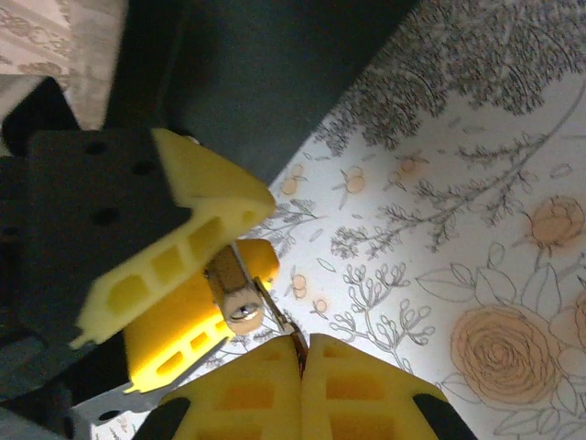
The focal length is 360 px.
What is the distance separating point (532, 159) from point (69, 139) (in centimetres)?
16.7

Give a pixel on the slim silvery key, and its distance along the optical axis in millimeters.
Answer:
(295, 336), 89 millimeters

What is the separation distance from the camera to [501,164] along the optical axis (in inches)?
6.01

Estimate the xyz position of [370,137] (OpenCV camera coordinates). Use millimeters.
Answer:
(41, -45, 195)

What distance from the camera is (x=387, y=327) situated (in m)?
0.175

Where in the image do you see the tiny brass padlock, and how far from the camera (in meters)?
(240, 307), 0.102 meters

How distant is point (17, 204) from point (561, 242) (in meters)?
0.178

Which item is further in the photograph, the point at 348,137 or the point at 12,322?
the point at 348,137

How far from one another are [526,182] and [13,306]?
17.1cm

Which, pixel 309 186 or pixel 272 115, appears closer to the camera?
pixel 272 115

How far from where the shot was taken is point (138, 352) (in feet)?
0.352

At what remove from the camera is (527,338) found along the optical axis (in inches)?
5.46

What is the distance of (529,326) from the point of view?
139 mm

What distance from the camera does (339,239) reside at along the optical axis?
19.9 centimetres

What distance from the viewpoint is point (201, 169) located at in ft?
0.318

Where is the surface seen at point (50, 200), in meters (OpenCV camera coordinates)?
(-0.057, -0.004, 0.082)

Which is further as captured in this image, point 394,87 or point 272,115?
point 394,87

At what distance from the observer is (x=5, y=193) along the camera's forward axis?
0.294 ft
